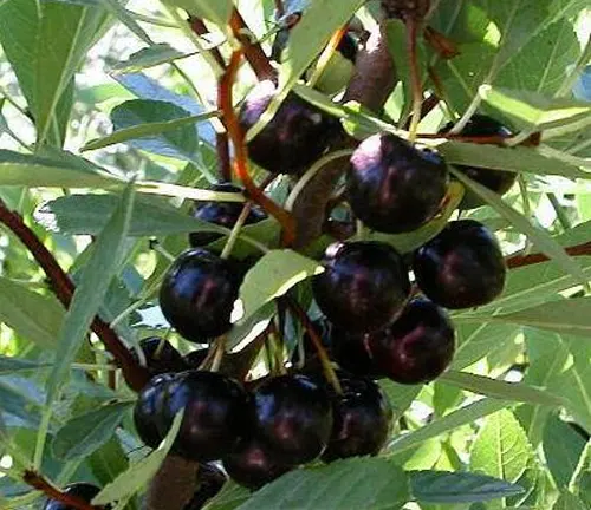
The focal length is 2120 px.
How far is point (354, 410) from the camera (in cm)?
34.3
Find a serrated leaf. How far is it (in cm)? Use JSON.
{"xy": [459, 486], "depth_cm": 36.6}
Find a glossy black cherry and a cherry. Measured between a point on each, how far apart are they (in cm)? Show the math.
Glossy black cherry: at (395, 183), depth ~ 31.6 cm
Cherry: at (286, 131), depth ~ 32.3 cm
Offset across the image ~ 1.8 cm
Depth offset = 32.3 - 31.6 = 0.7 cm
Distance = sqrt(offset across the image**2 + depth offset**2) = sqrt(1.8**2 + 0.7**2) = 1.9 cm
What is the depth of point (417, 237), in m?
0.341
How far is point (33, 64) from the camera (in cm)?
39.5
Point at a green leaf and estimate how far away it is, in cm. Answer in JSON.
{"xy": [92, 291], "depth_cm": 31.8}
